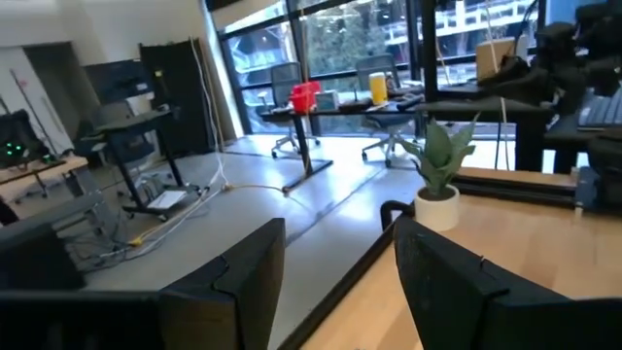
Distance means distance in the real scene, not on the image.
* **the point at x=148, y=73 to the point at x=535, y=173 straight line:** 3.13 m
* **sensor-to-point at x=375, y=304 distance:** 0.54 m
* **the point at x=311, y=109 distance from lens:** 2.56 m
